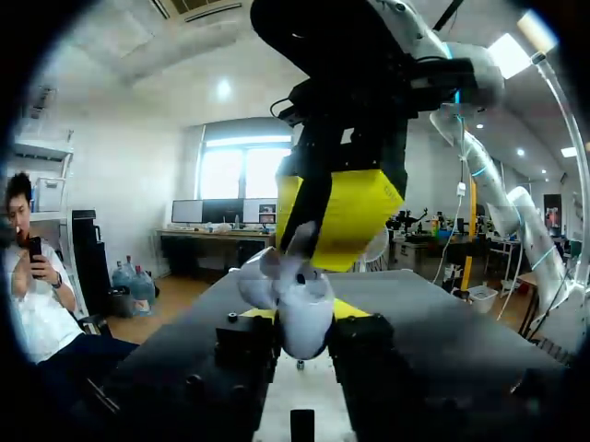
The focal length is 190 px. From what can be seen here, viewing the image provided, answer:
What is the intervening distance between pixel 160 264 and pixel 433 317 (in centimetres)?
306.5

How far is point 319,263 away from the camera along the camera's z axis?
2.79 inches

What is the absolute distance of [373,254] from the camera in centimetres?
117.9

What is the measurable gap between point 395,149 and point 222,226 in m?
2.34

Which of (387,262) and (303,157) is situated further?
(387,262)

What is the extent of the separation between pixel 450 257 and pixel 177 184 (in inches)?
148.44

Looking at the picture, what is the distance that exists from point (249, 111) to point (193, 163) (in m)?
1.26

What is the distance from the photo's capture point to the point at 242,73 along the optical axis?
163.1 cm

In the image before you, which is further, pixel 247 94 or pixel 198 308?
pixel 247 94

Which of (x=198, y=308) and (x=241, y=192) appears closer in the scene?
(x=198, y=308)

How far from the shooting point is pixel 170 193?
96.25 inches

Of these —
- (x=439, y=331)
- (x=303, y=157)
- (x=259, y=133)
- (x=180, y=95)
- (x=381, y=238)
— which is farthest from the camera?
(x=259, y=133)

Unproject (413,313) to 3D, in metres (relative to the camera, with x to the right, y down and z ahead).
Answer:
(0.239, 0.193, 0.343)

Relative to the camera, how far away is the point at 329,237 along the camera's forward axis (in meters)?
0.07

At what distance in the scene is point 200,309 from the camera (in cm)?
35.4

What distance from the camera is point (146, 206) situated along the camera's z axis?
193.5 cm

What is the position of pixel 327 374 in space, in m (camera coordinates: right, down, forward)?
(0.031, 0.192, 0.194)

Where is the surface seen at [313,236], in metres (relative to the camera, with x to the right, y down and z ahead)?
(0.004, 0.004, 0.072)

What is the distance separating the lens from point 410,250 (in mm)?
1447

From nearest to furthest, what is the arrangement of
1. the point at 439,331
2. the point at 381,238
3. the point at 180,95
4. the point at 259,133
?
the point at 439,331, the point at 381,238, the point at 180,95, the point at 259,133

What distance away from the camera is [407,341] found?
0.25 metres

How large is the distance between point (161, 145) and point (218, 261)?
2.01 metres

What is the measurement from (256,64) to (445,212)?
135.89 inches
